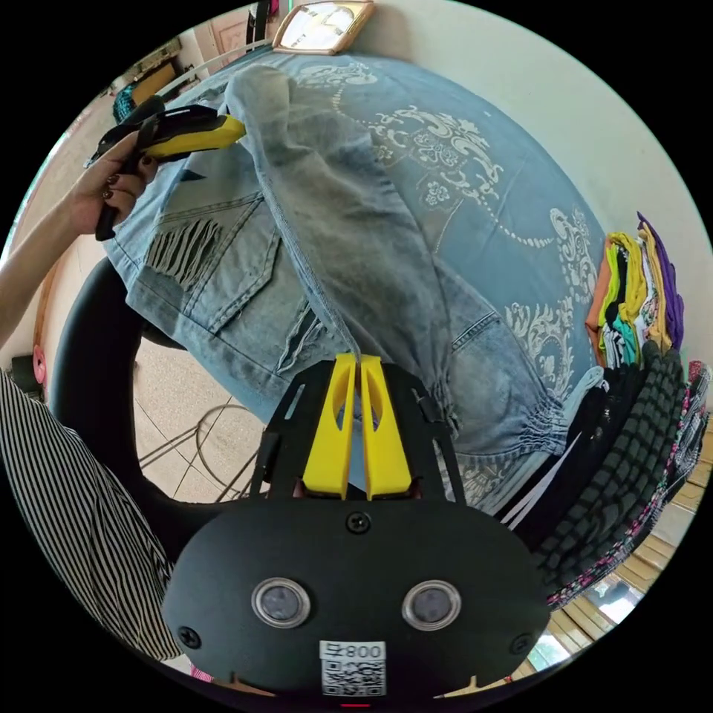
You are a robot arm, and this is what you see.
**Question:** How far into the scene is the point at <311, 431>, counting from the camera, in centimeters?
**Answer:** I'd estimate 7.4 cm.

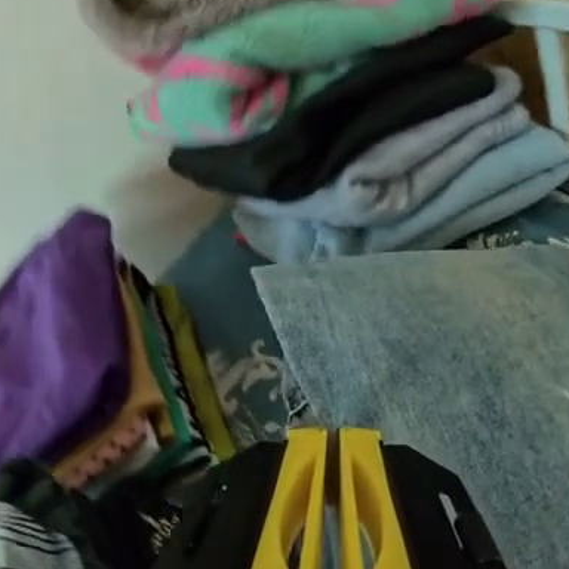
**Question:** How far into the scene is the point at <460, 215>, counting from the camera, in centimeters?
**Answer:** I'd estimate 34.9 cm.

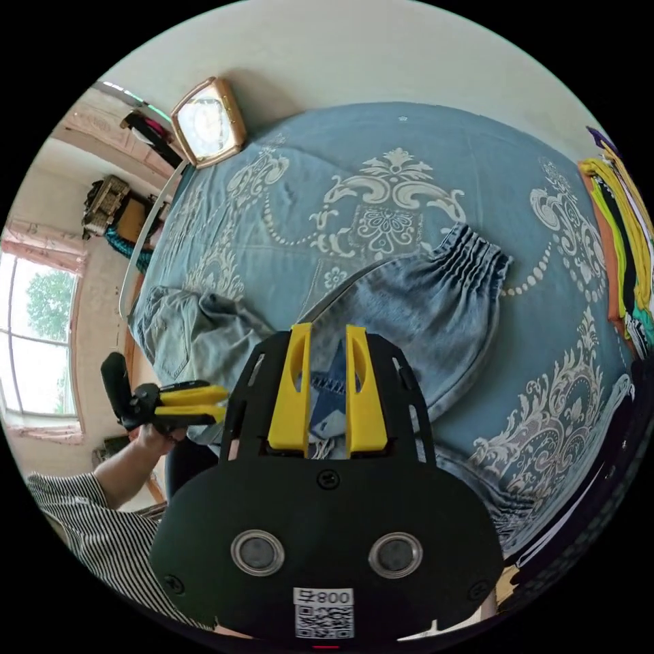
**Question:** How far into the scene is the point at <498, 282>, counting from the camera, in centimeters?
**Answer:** I'd estimate 15.5 cm.

